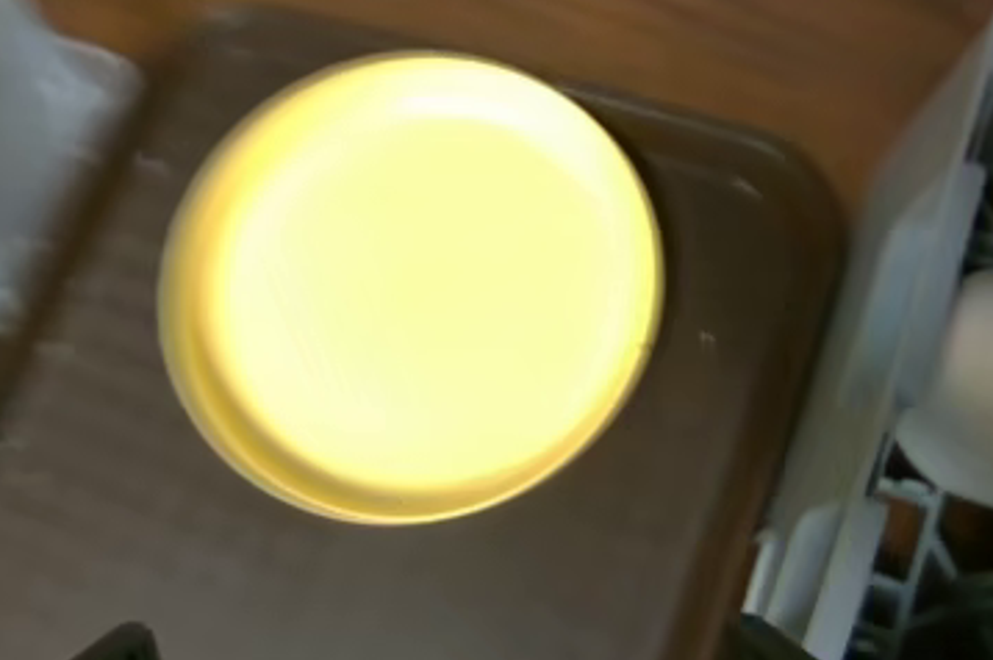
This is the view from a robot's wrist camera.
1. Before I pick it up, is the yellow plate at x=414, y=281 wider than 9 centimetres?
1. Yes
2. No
1
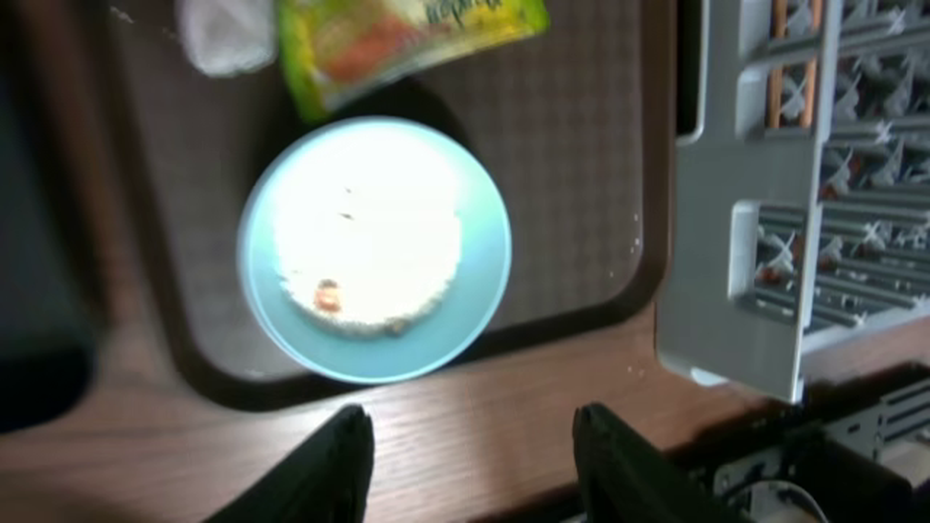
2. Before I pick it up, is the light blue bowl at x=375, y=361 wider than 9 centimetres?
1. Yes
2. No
1
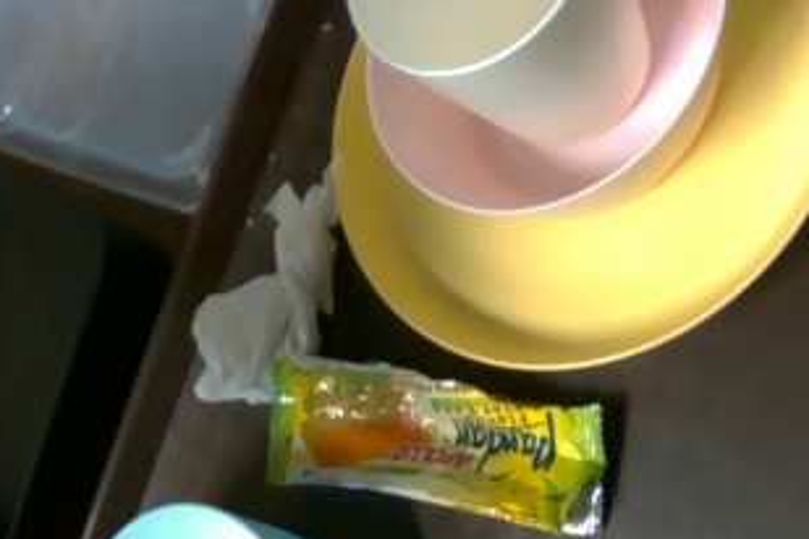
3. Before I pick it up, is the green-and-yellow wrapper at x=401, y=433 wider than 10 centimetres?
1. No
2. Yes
1
